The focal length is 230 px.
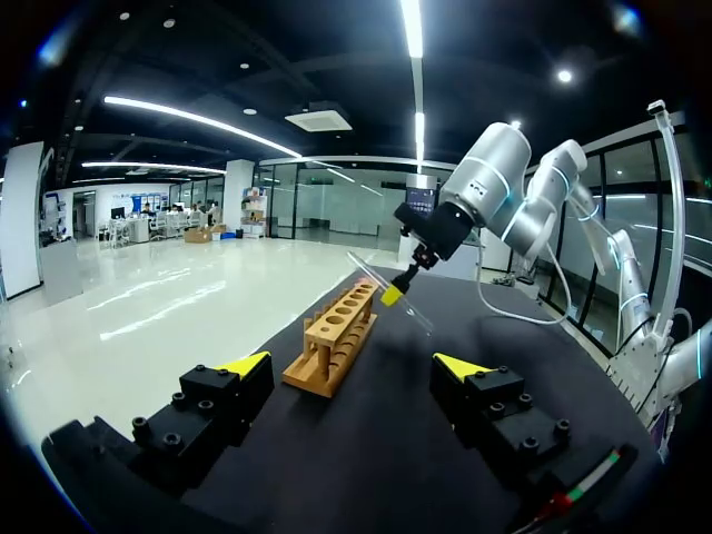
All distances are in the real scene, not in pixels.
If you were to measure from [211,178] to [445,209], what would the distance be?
7178 millimetres

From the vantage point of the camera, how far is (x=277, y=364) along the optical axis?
0.990 feet

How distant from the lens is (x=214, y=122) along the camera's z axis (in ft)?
9.22

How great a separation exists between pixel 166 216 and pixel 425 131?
7.01m

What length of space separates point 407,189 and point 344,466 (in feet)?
17.09

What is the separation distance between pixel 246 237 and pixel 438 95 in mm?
5696

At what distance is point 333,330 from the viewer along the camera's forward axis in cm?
26.0

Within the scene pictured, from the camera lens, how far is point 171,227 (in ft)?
16.73

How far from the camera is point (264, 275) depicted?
3466 mm

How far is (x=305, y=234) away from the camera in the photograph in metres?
5.71

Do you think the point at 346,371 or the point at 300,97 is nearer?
the point at 346,371

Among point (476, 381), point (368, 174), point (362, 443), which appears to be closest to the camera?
point (476, 381)

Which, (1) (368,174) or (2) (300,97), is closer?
(2) (300,97)

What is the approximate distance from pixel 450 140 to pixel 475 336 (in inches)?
177.04

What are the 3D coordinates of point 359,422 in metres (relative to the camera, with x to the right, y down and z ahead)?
(-0.001, 0.164, 0.217)

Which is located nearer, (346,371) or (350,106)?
(346,371)

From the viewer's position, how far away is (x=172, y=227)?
5.12 metres

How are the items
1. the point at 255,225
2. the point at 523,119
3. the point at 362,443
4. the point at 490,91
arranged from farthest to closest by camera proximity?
1. the point at 255,225
2. the point at 523,119
3. the point at 490,91
4. the point at 362,443

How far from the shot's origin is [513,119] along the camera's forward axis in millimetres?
2351

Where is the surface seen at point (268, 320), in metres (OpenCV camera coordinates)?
(-0.902, 0.484, 2.131)

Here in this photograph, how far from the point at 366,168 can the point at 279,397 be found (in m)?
5.72

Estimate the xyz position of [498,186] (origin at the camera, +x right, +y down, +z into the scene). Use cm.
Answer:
(21.5, -13.3, 30.2)

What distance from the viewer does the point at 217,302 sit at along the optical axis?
2.36m
